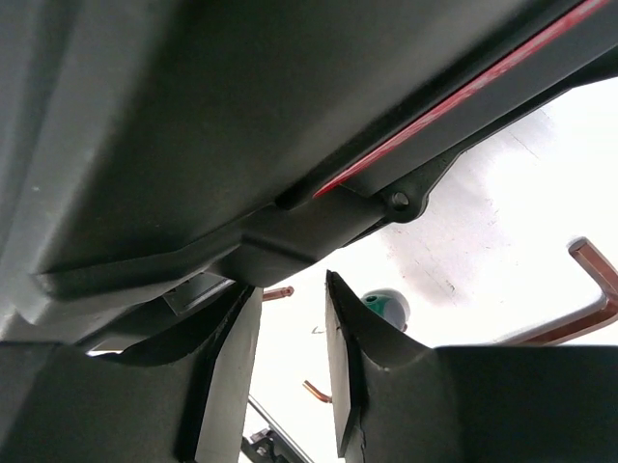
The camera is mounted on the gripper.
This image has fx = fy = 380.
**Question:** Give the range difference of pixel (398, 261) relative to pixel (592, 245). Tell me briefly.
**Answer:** Pixel (398, 261) is farther from the camera than pixel (592, 245) by 2.7 inches.

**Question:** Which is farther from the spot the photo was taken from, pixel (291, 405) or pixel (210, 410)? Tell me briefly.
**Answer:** Of pixel (291, 405) and pixel (210, 410), the one with the larger depth is pixel (291, 405).

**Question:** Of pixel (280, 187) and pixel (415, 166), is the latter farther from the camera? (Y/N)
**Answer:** Y.

